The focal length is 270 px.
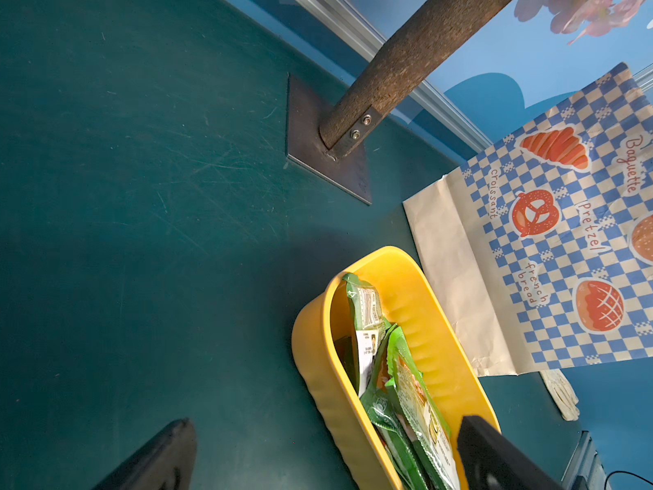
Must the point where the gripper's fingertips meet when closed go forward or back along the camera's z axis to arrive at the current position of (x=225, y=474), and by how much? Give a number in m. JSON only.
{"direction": "forward", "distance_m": 0.073}

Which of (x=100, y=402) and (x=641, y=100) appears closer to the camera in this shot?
(x=100, y=402)

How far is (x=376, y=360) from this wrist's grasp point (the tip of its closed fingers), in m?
0.116

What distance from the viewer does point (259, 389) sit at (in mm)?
197

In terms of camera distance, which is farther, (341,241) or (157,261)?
(341,241)

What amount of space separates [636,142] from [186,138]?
16.00 inches

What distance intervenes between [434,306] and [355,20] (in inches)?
14.36

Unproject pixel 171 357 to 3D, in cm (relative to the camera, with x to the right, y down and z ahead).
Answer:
(-9.8, 6.7, 17.1)

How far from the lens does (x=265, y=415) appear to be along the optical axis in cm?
19.2

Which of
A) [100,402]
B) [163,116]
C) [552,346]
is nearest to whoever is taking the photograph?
[100,402]

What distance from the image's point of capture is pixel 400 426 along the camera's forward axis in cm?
18.3

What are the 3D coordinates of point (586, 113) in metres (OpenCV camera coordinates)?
(0.269, -0.126, 0.288)

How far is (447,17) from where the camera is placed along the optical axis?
24.8cm

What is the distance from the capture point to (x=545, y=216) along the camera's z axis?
30.8 cm

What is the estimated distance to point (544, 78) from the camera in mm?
600

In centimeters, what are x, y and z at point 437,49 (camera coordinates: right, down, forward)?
(10.4, -17.1, 26.6)

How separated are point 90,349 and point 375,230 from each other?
0.293 metres

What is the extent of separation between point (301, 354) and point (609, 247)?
31.5 centimetres

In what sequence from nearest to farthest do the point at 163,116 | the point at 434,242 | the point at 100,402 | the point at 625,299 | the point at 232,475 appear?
the point at 100,402 < the point at 232,475 < the point at 163,116 < the point at 625,299 < the point at 434,242

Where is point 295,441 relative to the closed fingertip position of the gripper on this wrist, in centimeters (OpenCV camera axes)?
(-2.4, 8.3, 10.7)

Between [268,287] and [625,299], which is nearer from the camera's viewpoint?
[268,287]

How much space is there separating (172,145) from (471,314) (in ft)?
1.242

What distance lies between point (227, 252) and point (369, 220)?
19.5 centimetres

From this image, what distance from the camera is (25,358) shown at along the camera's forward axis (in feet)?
0.440

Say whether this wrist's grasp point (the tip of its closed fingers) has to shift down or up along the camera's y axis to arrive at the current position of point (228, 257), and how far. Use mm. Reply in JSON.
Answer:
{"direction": "up", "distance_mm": 46}

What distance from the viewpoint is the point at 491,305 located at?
0.345 meters

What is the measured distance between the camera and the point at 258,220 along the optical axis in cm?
25.2
